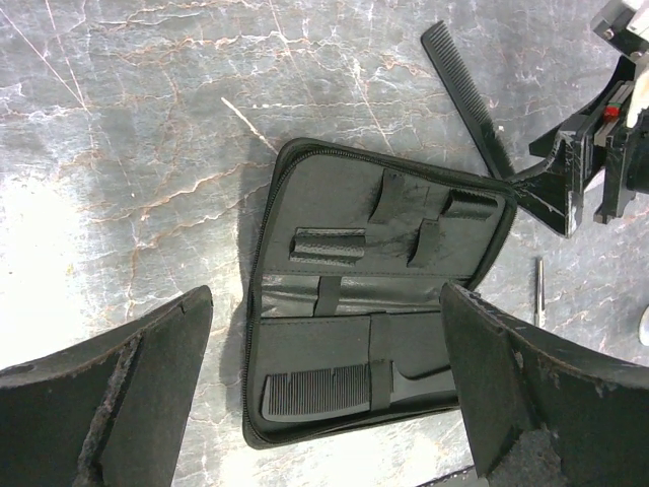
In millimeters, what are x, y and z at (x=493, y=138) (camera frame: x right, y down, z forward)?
(149, -97, 362)

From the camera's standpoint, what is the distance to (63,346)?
22.4cm

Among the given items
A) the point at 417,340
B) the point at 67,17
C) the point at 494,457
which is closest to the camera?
the point at 494,457

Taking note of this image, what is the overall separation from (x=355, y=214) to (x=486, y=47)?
20.1cm

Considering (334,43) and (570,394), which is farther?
(334,43)

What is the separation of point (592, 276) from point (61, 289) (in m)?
0.542

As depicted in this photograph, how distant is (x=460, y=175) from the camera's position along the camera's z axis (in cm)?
29.8

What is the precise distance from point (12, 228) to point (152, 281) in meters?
0.075

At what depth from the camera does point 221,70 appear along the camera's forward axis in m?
0.242

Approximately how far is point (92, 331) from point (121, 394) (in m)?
0.175

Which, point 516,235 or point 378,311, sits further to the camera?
point 516,235

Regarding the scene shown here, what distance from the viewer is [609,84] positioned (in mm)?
290

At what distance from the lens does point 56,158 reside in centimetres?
20.9

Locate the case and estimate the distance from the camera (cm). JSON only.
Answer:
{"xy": [315, 194], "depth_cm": 26.2}

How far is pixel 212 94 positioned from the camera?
24.1 centimetres

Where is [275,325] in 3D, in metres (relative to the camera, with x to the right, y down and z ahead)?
(-0.038, 0.055, 0.275)

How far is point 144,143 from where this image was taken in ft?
0.747

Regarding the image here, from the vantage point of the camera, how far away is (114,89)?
216 millimetres
